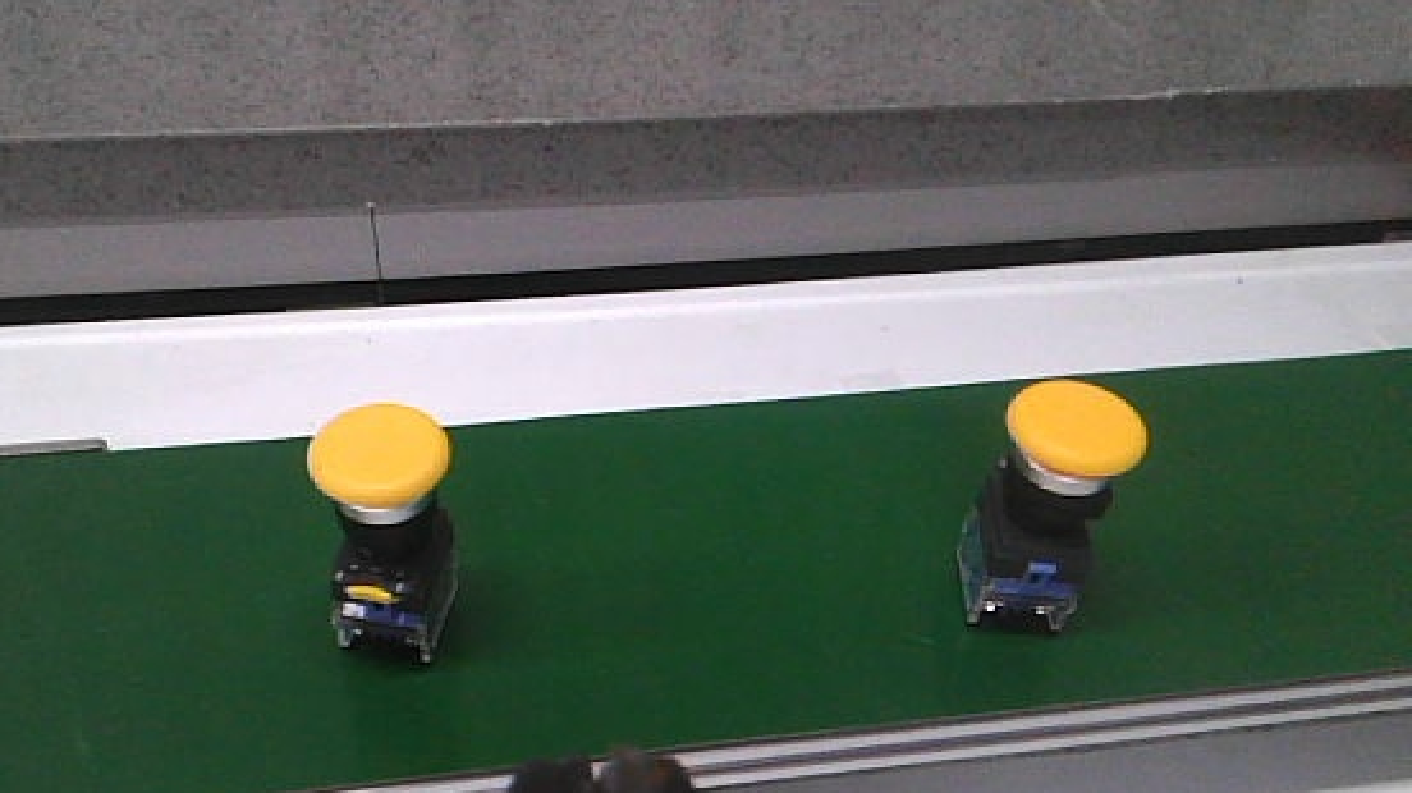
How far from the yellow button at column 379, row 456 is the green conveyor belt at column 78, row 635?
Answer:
121 mm
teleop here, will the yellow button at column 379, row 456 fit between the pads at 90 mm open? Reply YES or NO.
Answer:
YES
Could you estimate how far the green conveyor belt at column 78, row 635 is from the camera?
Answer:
382 mm
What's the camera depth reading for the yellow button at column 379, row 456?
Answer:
335 mm
